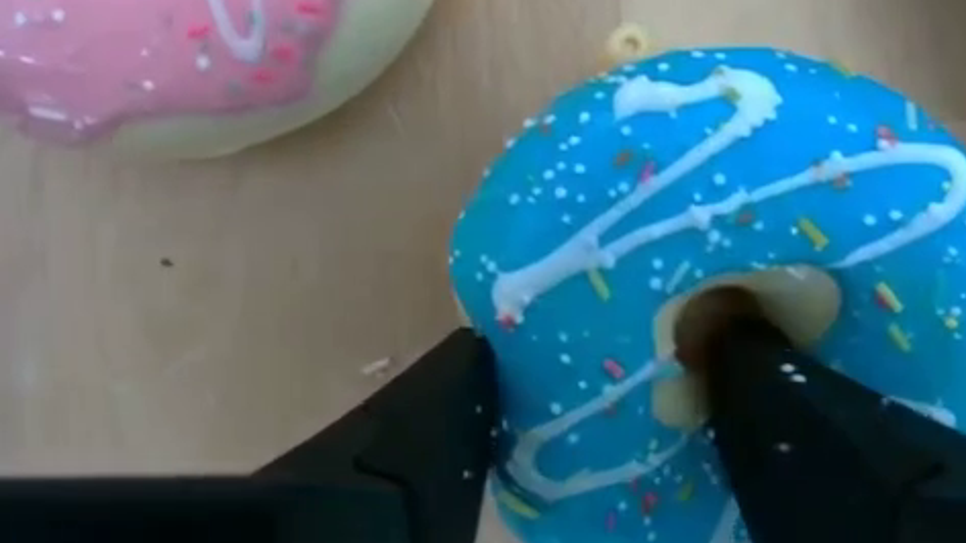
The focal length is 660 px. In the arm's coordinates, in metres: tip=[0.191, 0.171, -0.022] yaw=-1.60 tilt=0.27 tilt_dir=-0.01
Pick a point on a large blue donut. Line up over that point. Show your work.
Large blue donut: at (740, 288)
Where the gripper would land: (601, 341)
Gap right in the image ≈ 0.016 m
Gap up in the image ≈ 0.012 m
Image right, in the arm's axes = (cos(yaw), sin(yaw)) = (cos(-1.60), sin(-1.60)) = (-0.029, -1.000)
Image up, in the arm's axes = (-sin(yaw), cos(yaw)) = (1.000, -0.029)
Move = gap right · image right + gap up · image up = 0.016 · (-0.029, -1.000) + 0.012 · (1.000, -0.029) = (0.012, -0.016) m
Goal = tip + move = (0.191, 0.171) + (0.012, -0.016) = (0.203, 0.155) m
Length of the move = √(0.012² + (-0.016)²) = 0.02000 m
Lined up to begin with (within 0.02 m)? 0.02000 ≥ 0.02, so no
